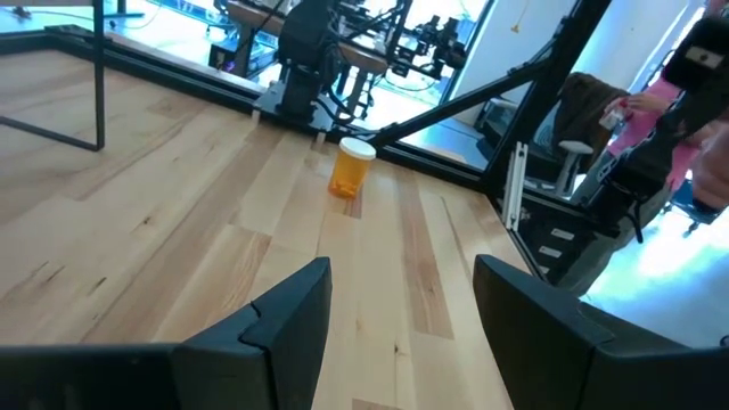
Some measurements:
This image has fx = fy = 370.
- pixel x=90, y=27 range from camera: 0.605 meters.
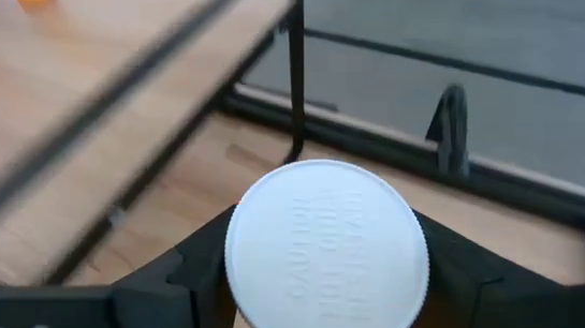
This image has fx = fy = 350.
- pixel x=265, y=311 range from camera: 0.070 meters.
